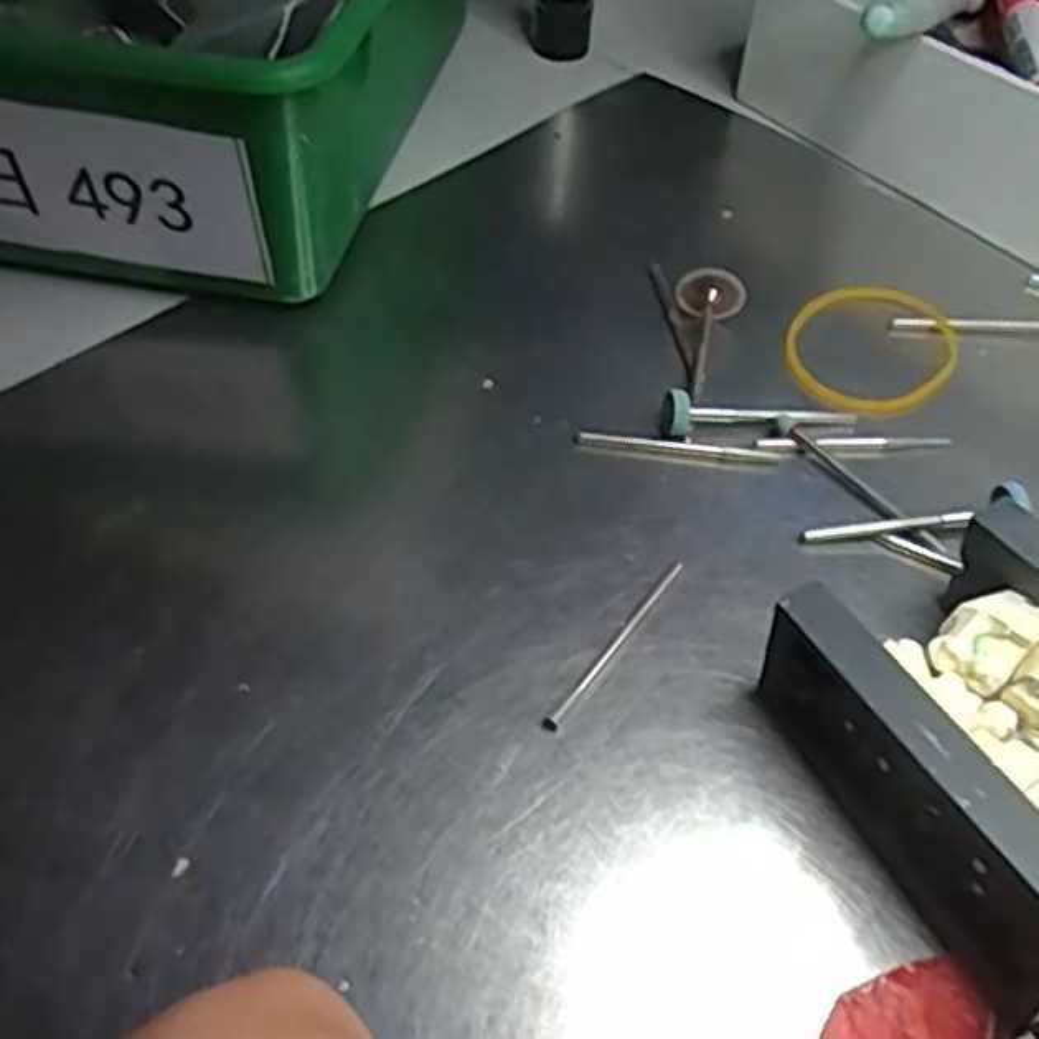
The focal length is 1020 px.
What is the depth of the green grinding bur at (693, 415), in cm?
22.0
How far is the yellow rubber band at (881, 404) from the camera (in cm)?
24.1
